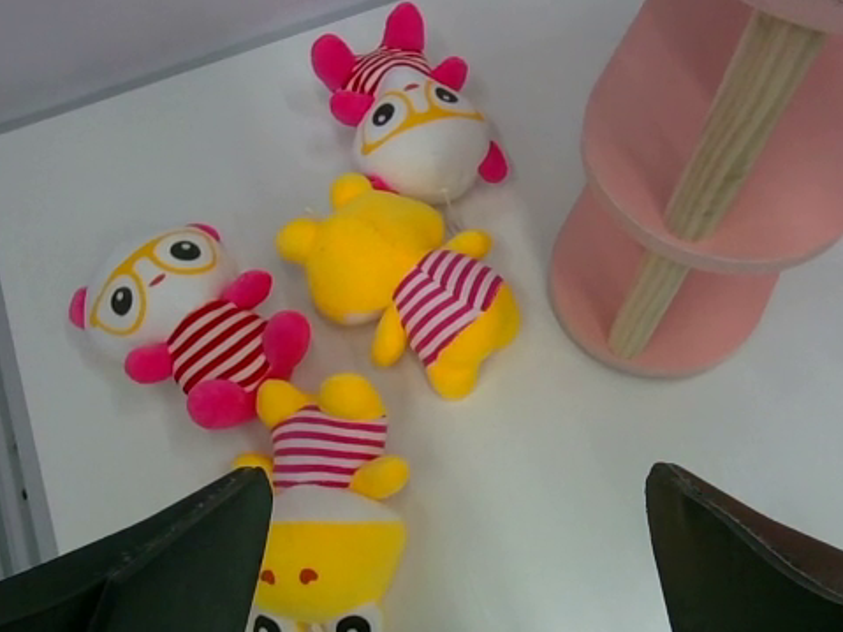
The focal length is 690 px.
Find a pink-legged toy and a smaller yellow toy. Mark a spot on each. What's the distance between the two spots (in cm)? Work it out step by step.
Pink-legged toy: pixel (166, 310), depth ~ 51.6 cm
Smaller yellow toy: pixel (381, 261), depth ~ 52.0 cm
Difference in the image plane ~ 16.6 cm
Depth difference = 52.0 - 51.6 = 0.4 cm
Distance = sqrt(difference in the image plane**2 + depth difference**2) = sqrt(16.6**2 + 0.4**2) = 16.6 cm
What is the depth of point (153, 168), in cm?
65.5
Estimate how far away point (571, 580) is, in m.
0.513
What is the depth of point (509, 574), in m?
0.515
